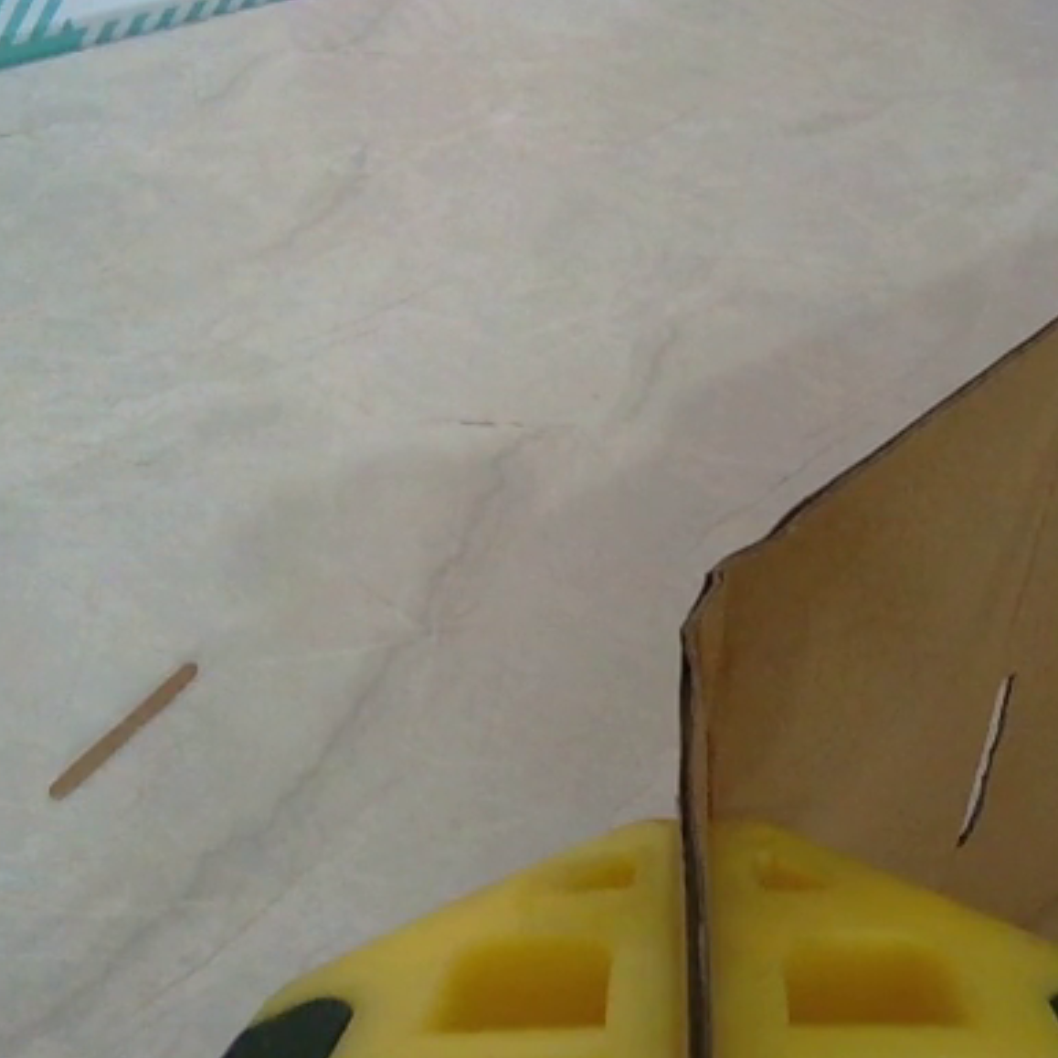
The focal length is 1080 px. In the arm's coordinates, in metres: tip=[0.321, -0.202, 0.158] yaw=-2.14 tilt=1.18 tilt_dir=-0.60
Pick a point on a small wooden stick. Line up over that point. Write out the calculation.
Small wooden stick: pixel (121, 730)
Spot straight below the gripper: below the picture
Error right in the picture ~ -0.121 m
Error up in the picture ~ 0.085 m
Picture right, in the arm's axes = (cos(yaw), sin(yaw)) = (cos(-2.14), sin(-2.14)) = (-0.539, -0.842)
Picture up, in the arm's axes = (-sin(yaw), cos(yaw)) = (0.842, -0.539)
Move = error right * picture right + error up * picture up = -0.121 * (-0.539, -0.842) + 0.085 * (0.842, -0.539) = (0.137, 0.056) m
Goal = tip + move = (0.321, -0.202) + (0.137, 0.056) = (0.458, -0.146) m
Distance to move = sqrt(0.137**2 + 0.056**2) = 0.148 m
Lined up to begin with (within 0.02 m)? 0.148 >= 0.02, so no
